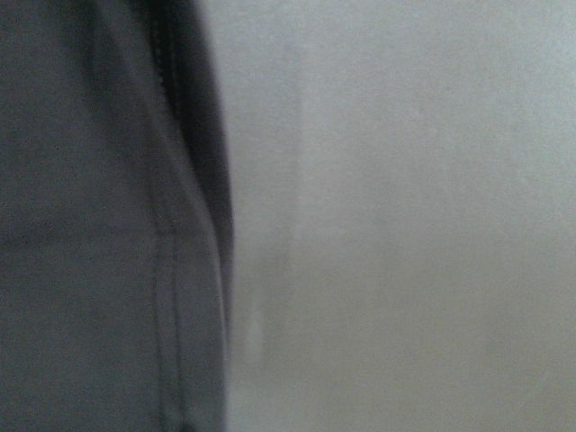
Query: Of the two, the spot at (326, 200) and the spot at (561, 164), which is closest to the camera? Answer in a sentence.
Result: For the spot at (326, 200) versus the spot at (561, 164), closer to the camera is the spot at (326, 200).
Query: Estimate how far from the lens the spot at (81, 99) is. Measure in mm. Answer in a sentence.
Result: The depth of the spot at (81, 99) is 140 millimetres.
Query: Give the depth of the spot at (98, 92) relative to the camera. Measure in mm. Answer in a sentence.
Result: The spot at (98, 92) appears at a camera distance of 141 millimetres.
